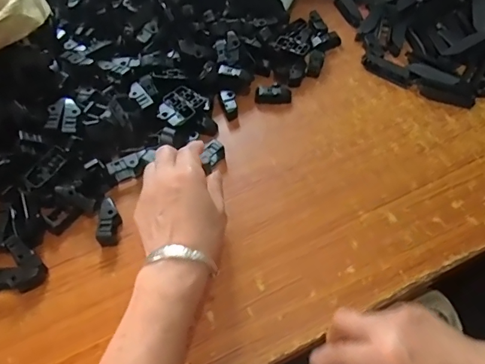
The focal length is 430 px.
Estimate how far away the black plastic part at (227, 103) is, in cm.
54.6
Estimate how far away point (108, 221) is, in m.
0.447
